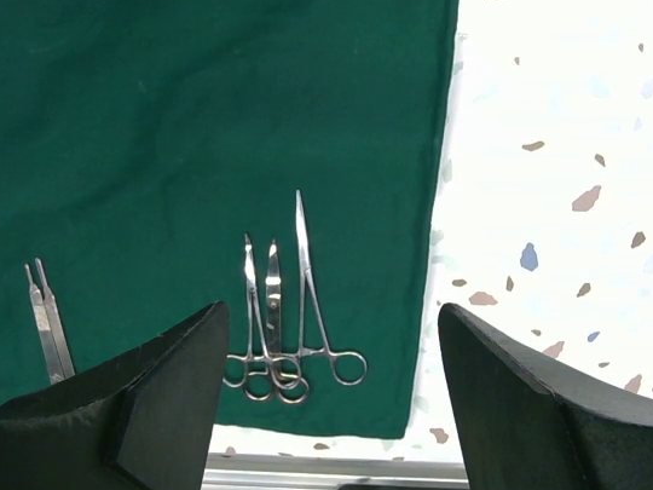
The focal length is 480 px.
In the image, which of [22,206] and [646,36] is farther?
[22,206]

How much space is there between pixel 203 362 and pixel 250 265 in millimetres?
222

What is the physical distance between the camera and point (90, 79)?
0.984ft

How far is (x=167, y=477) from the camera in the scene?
0.096m

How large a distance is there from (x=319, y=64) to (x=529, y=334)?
0.244m

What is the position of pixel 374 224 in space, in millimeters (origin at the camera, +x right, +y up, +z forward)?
(33, 14, 324)

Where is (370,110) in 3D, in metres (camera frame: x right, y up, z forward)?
(0.028, 0.083, 0.297)

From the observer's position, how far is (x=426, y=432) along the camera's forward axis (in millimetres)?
390

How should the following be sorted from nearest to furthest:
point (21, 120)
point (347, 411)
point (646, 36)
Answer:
point (646, 36) → point (21, 120) → point (347, 411)

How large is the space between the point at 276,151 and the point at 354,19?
0.092 metres

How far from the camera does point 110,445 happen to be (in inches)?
2.87

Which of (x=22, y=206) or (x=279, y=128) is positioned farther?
(x=22, y=206)

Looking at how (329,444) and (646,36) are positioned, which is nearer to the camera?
(646,36)

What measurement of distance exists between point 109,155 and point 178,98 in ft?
0.201

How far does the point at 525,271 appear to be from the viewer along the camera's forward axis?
335 millimetres

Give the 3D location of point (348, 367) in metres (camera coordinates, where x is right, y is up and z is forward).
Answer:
(0.017, -0.094, 0.366)

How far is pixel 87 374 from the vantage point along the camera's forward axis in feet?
0.297

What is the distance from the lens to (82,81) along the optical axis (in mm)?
301

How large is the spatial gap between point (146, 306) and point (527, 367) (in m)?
0.320

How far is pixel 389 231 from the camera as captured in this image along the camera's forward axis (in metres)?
0.325

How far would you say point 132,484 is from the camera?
0.080 m

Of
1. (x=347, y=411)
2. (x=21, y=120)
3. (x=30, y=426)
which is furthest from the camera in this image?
(x=347, y=411)

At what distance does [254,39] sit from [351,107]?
70mm
